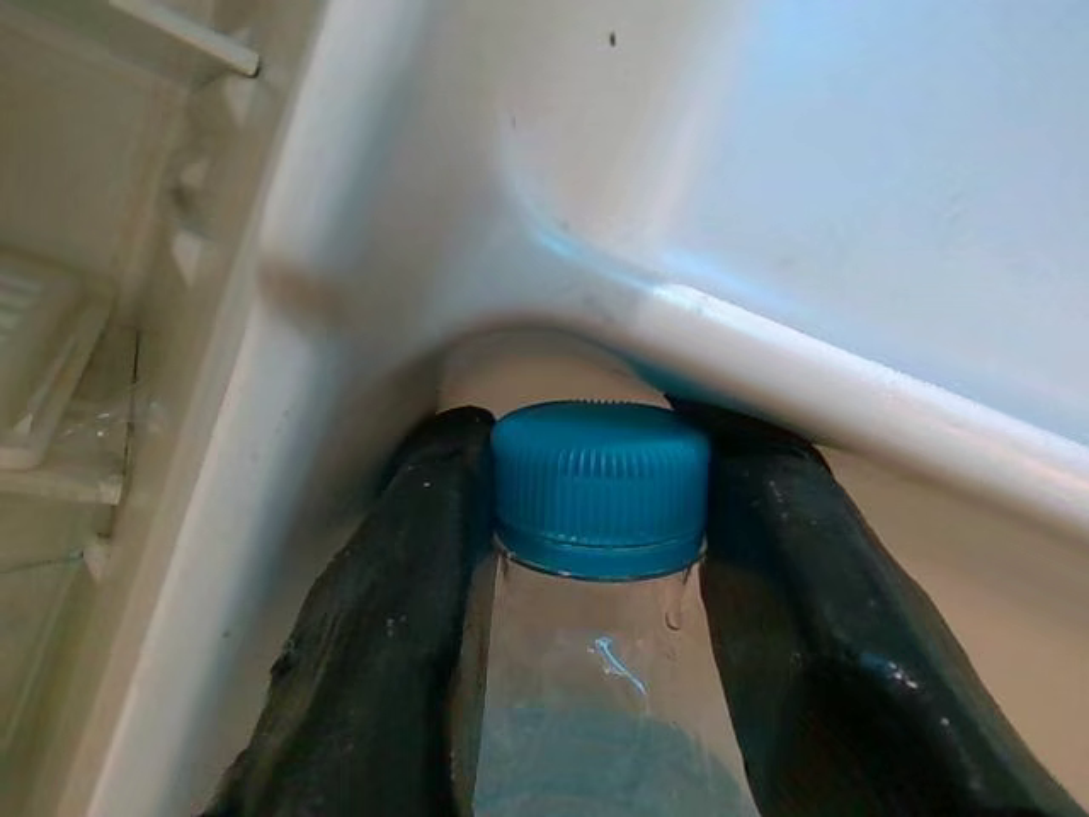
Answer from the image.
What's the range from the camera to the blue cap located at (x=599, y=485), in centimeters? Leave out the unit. 7.8
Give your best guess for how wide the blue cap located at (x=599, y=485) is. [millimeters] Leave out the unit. 26
